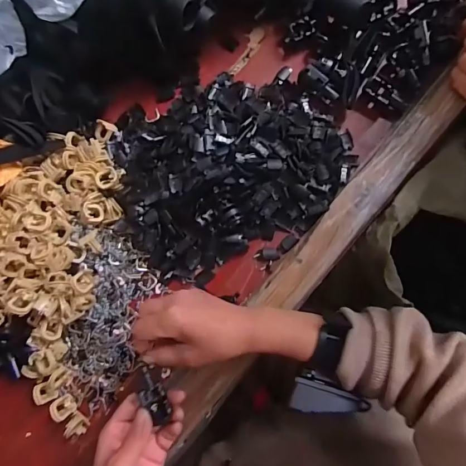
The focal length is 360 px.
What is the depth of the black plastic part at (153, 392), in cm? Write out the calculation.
Edges: (140, 370), (171, 418)
True size ≈ 5.5 cm
Size in pixels = √((171 - 140)² + (418 - 370)²) = 57 px
Distance from the camera = focal length · true size / size in pixels = 360 · 5.5 / 57 = 34.7 cm
